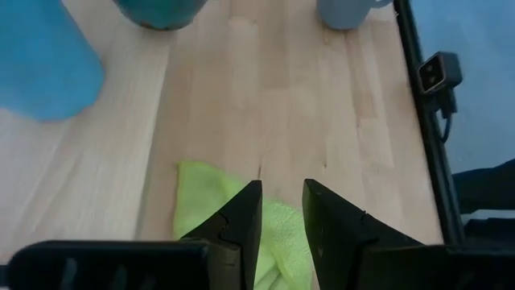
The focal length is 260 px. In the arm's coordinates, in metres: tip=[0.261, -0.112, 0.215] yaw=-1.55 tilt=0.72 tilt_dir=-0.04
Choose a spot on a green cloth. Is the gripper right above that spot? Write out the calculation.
Green cloth: pixel (206, 188)
Where the gripper would land: (258, 230)
Gap right in the image ≈ -0.066 m
Gap up in the image ≈ 0.049 m
Image right, in the arm's axes = (cos(yaw), sin(yaw)) = (cos(-1.55), sin(-1.55)) = (0.021, -1.000)
Image up, in the arm's axes = (-sin(yaw), cos(yaw)) = (1.000, 0.021)
Move = gap right · image right + gap up · image up = -0.066 · (0.021, -1.000) + 0.049 · (1.000, 0.021) = (0.048, 0.067) m
New position = tip + move = (0.261, -0.112) + (0.048, 0.067) = (0.309, -0.045) m
Length of the move = √(0.048² + 0.067²) = 0.082 m
Lined up (within 0.02 m)? 0.082 ≥ 0.02, so no
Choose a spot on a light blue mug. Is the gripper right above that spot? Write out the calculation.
Light blue mug: pixel (51, 68)
Where the gripper would land: (258, 230)
Gap right in the image ≈ -0.136 m
Gap up in the image ≈ 0.079 m
Image right, in the arm's axes = (cos(yaw), sin(yaw)) = (cos(-1.55), sin(-1.55)) = (0.021, -1.000)
Image up, in the arm's axes = (-sin(yaw), cos(yaw)) = (1.000, 0.021)
Move = gap right · image right + gap up · image up = -0.136 · (0.021, -1.000) + 0.079 · (1.000, 0.021) = (0.076, 0.138) m
New position = tip + move = (0.261, -0.112) + (0.076, 0.138) = (0.337, 0.026) m
Length of the move = √(0.076² + 0.138²) = 0.158 m
Lined up (within 0.02 m)? 0.158 ≥ 0.02, so no
